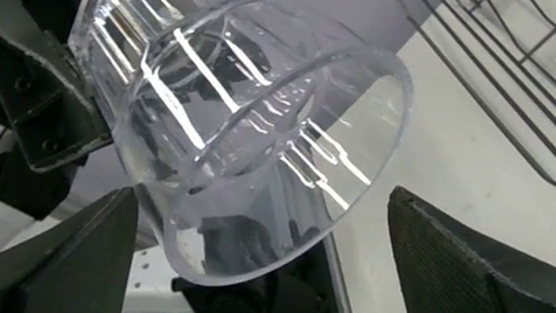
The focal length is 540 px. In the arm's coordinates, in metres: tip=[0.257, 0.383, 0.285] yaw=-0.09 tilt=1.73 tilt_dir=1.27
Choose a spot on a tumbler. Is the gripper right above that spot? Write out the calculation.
Tumbler: pixel (241, 108)
Going straight down, the gripper lands at: (259, 188)
Gap right in the picture ≈ 0.022 m (measured in the arm's xy plane; from this camera angle, the point appears left of the landing spot)
Gap up in the picture ≈ -0.007 m (measured in the arm's xy plane; from this camera angle, the point appears above the landing spot)
Picture right, in the arm's axes = (cos(yaw), sin(yaw)) = (cos(-0.09), sin(-0.09)) = (0.996, -0.090)
Picture up, in the arm's axes = (-sin(yaw), cos(yaw)) = (0.090, 0.996)
Move = gap right · picture right + gap up · picture up = 0.022 · (0.996, -0.090) + (-0.007) · (0.090, 0.996) = (0.021, -0.009) m
Target = tip + move = (0.257, 0.383) + (0.021, -0.009) = (0.278, 0.374) m
Length of the move = √(0.021² + (-0.009)²) = 0.023 m
Lined up (within 0.02 m)? 0.023 ≥ 0.02, so no
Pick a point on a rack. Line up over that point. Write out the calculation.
Rack: pixel (555, 19)
Going straight down, the gripper lands at: (259, 188)
Gap right in the picture ≈ 0.078 m
Gap up in the picture ≈ 0.317 m
Picture right, in the arm's axes = (cos(yaw), sin(yaw)) = (cos(-0.09), sin(-0.09)) = (0.996, -0.090)
Picture up, in the arm's axes = (-sin(yaw), cos(yaw)) = (0.090, 0.996)
Move = gap right · picture right + gap up · picture up = 0.078 · (0.996, -0.090) + 0.317 · (0.090, 0.996) = (0.106, 0.309) m
Target = tip + move = (0.257, 0.383) + (0.106, 0.309) = (0.363, 0.692) m
Length of the move = √(0.106² + 0.309²) = 0.327 m
Lined up before the move (within 0.02 m)? 0.327 ≥ 0.02, so no
